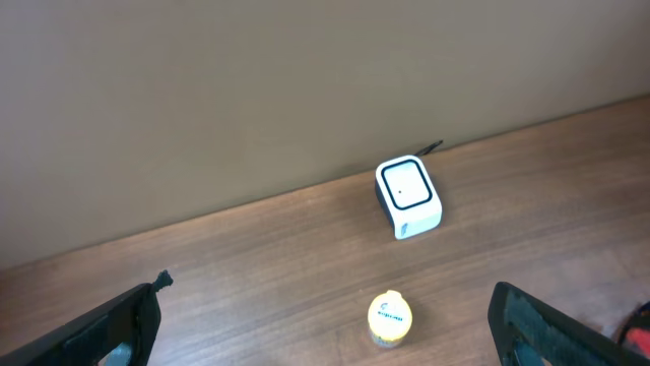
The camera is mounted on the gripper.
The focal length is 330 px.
(1) The can: left or right of the hand?
Solution: Right
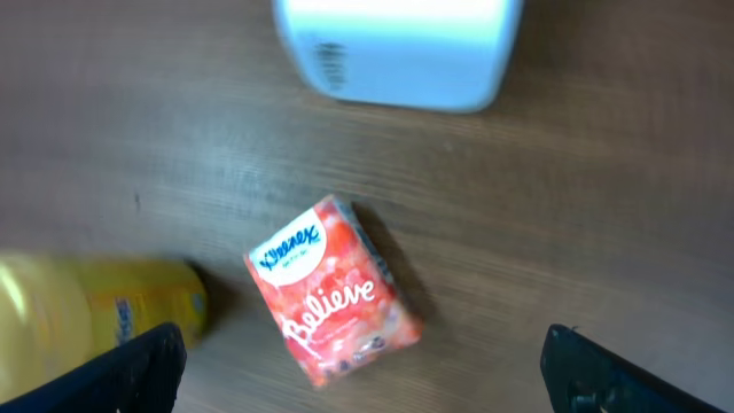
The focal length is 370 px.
(2) The yellow cylindrical printed can: left or right of the hand?
Solution: Left
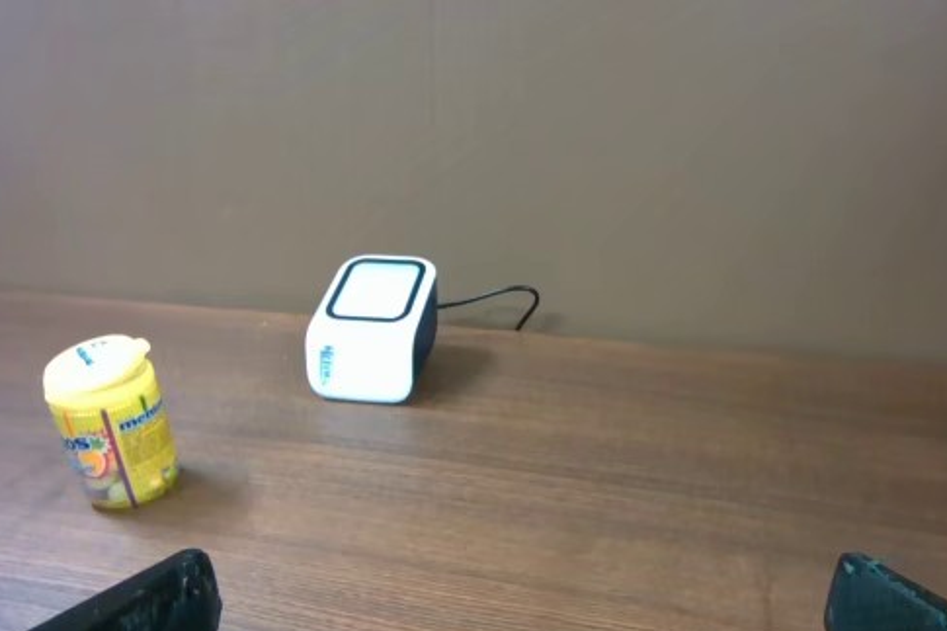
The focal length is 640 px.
(3) The yellow bottle: left or right of the hand?
Solution: Left
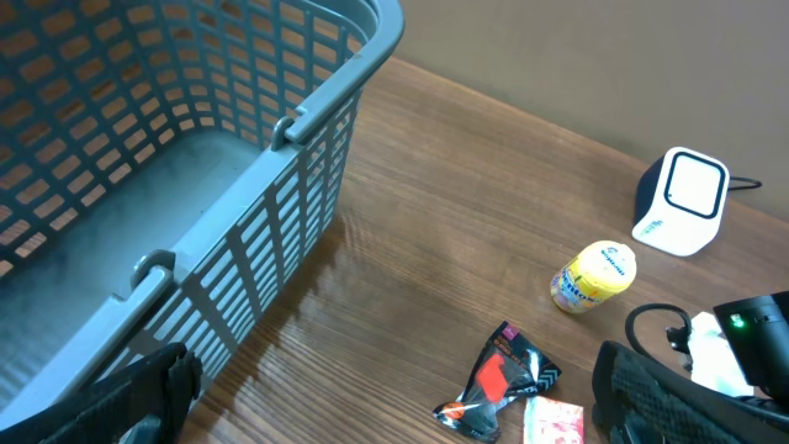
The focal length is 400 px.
(4) The yellow bottle: left or right of the hand?
Solution: Right
